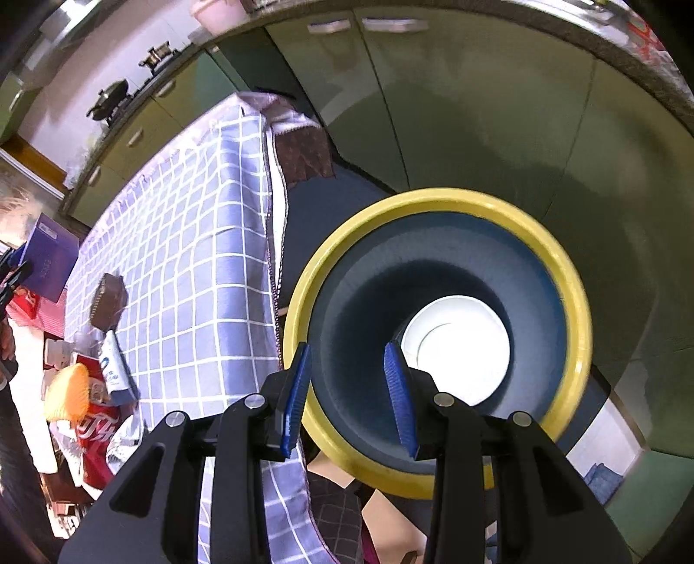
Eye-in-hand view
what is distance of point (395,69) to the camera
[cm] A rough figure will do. Measured from the camera, point (395,69) is 38cm away.
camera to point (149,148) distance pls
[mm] Point (149,148) lies at roughly 1096mm from the camera.
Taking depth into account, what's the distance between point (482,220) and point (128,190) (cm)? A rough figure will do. From point (482,220) to point (128,190) it is 51cm.
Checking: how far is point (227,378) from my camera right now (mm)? In this image, the depth of point (227,378) is roughly 165mm.
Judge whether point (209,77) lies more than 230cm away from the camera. No.
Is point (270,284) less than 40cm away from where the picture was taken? Yes.
